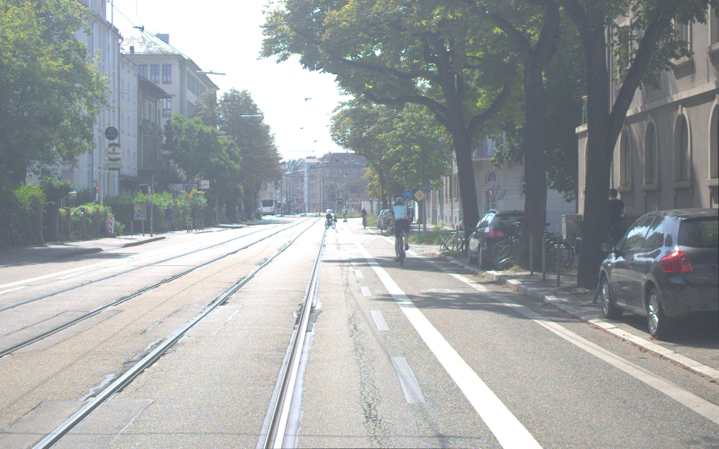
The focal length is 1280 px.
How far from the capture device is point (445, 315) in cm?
1857

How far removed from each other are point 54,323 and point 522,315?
6.70 meters

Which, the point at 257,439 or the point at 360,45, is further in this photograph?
the point at 360,45

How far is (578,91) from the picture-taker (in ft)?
171

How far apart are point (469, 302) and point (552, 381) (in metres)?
9.63

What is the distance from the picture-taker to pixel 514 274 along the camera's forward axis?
2724 cm

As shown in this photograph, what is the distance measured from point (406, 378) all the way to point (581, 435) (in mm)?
2771

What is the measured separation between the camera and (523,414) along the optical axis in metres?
9.61

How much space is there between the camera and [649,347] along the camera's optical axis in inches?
576

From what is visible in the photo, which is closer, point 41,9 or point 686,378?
point 686,378

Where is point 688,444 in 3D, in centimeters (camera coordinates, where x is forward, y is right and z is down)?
(863, 223, 150)

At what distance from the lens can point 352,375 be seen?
11728 millimetres

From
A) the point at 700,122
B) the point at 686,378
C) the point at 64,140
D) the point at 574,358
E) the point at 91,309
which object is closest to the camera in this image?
the point at 686,378

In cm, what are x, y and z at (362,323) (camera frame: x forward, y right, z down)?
(1704, 7, 136)

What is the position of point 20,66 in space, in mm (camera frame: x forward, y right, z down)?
(41464, -10892, -4938)

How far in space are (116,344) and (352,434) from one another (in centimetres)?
630

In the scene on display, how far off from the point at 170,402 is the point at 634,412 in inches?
141

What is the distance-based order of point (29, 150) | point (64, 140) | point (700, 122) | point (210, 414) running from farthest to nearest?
point (64, 140)
point (29, 150)
point (700, 122)
point (210, 414)

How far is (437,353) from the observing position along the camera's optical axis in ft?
44.4

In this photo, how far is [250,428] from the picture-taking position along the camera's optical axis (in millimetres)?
8840

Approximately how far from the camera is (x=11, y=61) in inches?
1643

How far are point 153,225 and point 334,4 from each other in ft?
114

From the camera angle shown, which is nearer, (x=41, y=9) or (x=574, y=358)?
(x=574, y=358)
